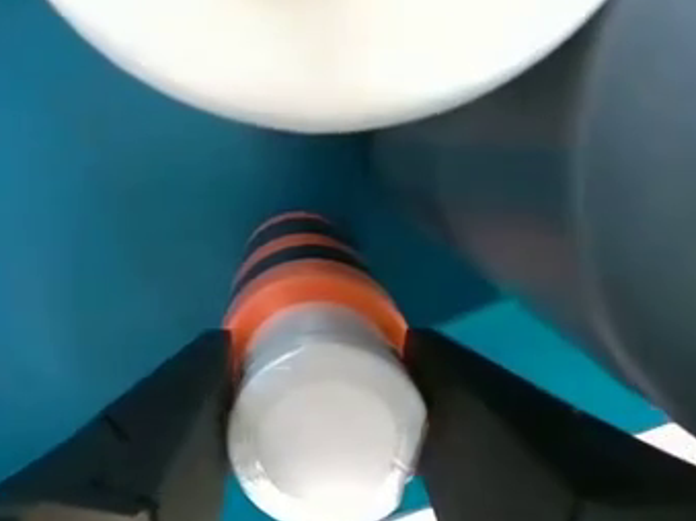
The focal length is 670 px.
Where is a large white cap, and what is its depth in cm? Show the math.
Location: (325, 425)
Edges: (239, 395), (419, 446)
Apparent span = √((419 − 239)² + (446 − 395)²) = 187 px
Actual span ≈ 2.4 cm
Distance from the camera = focal length × actual span ÷ apparent span = 670 × 2.4 ÷ 187 = 8.6 cm
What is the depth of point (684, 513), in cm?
4.6
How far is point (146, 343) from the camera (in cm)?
19.0
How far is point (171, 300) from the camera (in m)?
0.19
